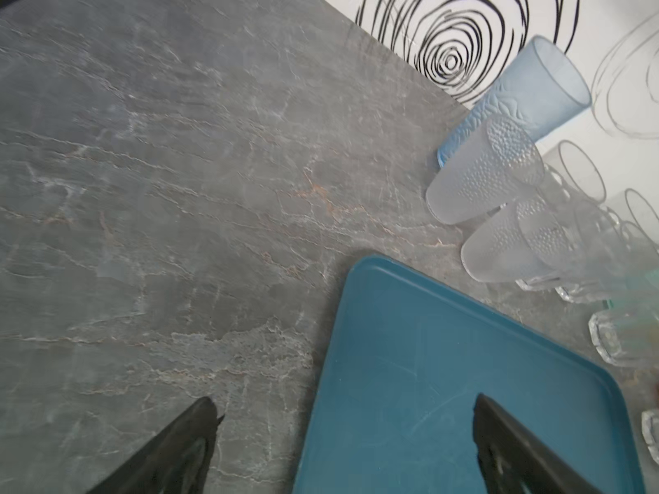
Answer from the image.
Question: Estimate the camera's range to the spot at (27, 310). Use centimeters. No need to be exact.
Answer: 17 centimeters

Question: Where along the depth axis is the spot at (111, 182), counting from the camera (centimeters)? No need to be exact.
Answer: 21 centimeters

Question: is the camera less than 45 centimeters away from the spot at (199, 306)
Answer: yes

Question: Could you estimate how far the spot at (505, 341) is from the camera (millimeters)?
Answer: 283 millimeters

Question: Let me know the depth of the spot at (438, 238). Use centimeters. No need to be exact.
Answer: 31 centimeters

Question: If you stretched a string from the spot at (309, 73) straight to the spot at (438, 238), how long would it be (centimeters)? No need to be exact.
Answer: 23 centimeters

